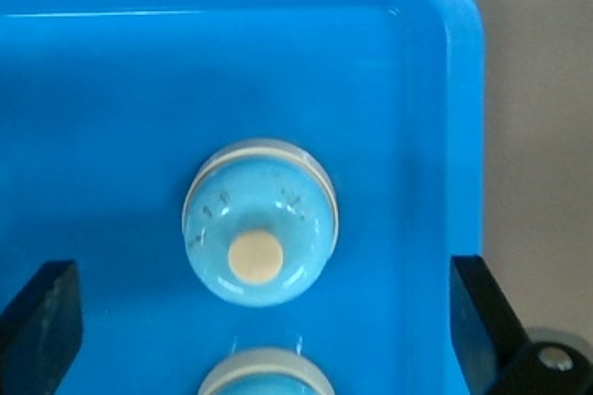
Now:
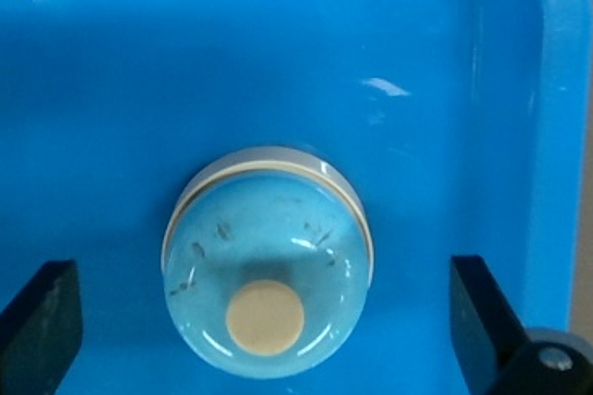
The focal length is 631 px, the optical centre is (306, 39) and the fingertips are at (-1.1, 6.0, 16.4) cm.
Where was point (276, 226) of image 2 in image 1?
[261, 193]
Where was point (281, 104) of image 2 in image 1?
[264, 106]
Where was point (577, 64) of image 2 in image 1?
[473, 67]
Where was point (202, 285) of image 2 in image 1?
[211, 237]
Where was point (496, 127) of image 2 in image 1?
[422, 115]
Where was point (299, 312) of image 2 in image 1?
[280, 254]
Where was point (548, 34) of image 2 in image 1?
[450, 47]
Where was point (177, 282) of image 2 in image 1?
[194, 235]
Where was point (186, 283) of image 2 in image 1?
[199, 236]
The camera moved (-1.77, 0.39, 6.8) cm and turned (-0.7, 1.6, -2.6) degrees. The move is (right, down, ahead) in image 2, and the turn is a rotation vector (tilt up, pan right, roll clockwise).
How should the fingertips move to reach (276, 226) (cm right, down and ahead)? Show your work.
Same point in image 1: (261, 193)
Lens distortion: small
Without the rotation = (261, 193) rotated by (0.7, -1.6, 2.6) degrees = (237, 183)
Parallax in y = 183 − 226 = -43 px
Pixels from centre = 183 − 39 = 144 px
Depth = (focal length × move down − pixels from centre × move ahead) / parallax = (631 × 0.39 − 144 × 6.8) / (-43) = (246.09 − 979.2) / (-43) = -733.11 / (-43) = 17.0 cm
Right of the camera = (x − centre x) × depth / focal length = (276 − 306) × 17.0 / 631 = -0.8 cm
Down from the camera = (y − centre y) × depth / focal length = (226 − 39) × 17.0 / 631 = 5.0 cm
From the fingertips = (right, down, depth) − fingertips = (-0.8, 5.0, 17.0) − (-1.1, 6.0, 16.4) = (0.3, -1.0, 0.6) cm
Would closing now pinch that exact spot? maybe
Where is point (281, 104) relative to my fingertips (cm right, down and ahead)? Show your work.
Same point in image 1: (264, 106)
Lens distortion: small
Without the rotation = (264, 106) rotated by (0.7, -1.6, 2.6) degrees = (244, 96)
Parallax in x = 244 − 281 = -37 px
Pixels from centre = 244 − 306 = -62 px
Depth = (focal length × move right − pixels from centre × move ahead) / parallax = (631 × (-1.77) − (-62) × 6.8) / (-37) = (-1116.87 − (-421.6)) / (-37) = -695.27 / (-37) = 18.8 cm
Right of the camera = (x − centre x) × depth / focal length = (281 − 306) × 18.8 / 631 = -0.7 cm
Down from the camera = (y − centre y) × depth / focal length = (104 − 39) × 18.8 / 631 = 1.9 cm
From the fingertips = (right, down, depth) − fingertips = (-0.7, 1.9, 18.8) − (-1.1, 6.0, 16.4) = (0.4, -4.1, 2.4) cm
Would closing now pinch that exact spot? no
